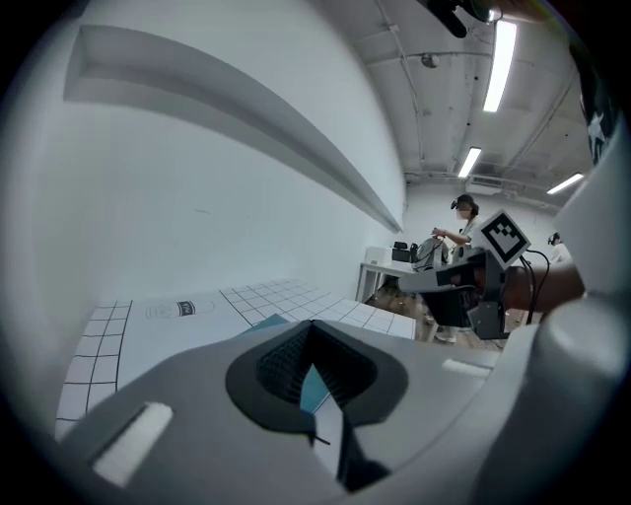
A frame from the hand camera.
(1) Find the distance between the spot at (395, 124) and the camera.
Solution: 190.6 cm
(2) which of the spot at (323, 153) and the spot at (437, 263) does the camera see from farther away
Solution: the spot at (437, 263)
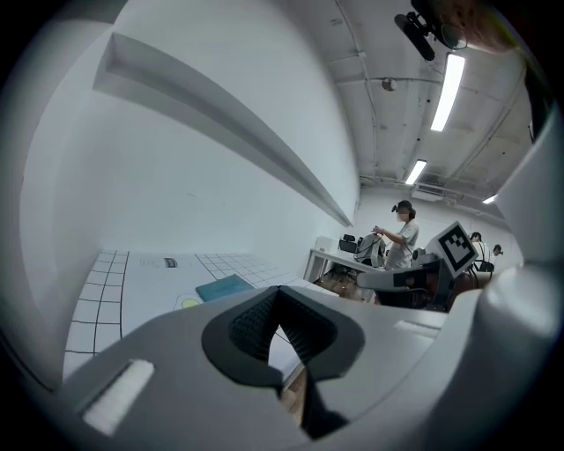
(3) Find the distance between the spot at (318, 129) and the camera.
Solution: 101.8 cm
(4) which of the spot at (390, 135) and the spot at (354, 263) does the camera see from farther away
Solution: the spot at (390, 135)
